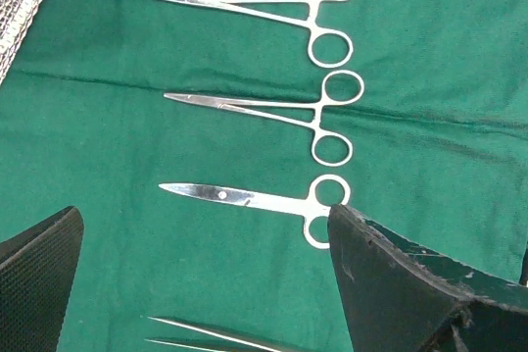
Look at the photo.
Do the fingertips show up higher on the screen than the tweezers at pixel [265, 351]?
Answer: Yes
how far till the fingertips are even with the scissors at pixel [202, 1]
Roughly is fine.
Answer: 21 centimetres
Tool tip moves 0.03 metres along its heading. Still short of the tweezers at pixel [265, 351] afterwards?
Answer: No
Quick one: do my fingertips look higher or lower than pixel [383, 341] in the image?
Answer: Higher
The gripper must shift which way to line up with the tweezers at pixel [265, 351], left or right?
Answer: Right
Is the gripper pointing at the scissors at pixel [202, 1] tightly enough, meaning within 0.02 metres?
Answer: No
